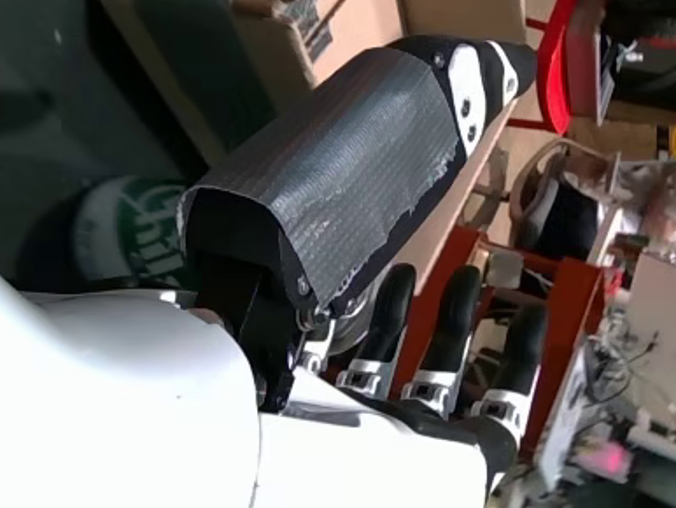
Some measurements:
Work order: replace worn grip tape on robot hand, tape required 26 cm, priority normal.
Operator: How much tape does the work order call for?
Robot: 26 cm
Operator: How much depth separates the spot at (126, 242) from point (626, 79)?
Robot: 1.86 meters
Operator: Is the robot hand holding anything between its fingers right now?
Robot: No, nothing that I can see.
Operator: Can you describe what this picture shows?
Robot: A white and black robot hand, with grey tape wrapped around its thumb, is seen close up in a cluttered room with cardboard boxes, a chair and red furniture in the background.
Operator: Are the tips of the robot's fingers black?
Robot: Yes, they are black.
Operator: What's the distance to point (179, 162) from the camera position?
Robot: 0.34 meters
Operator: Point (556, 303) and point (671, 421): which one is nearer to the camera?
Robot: point (556, 303)
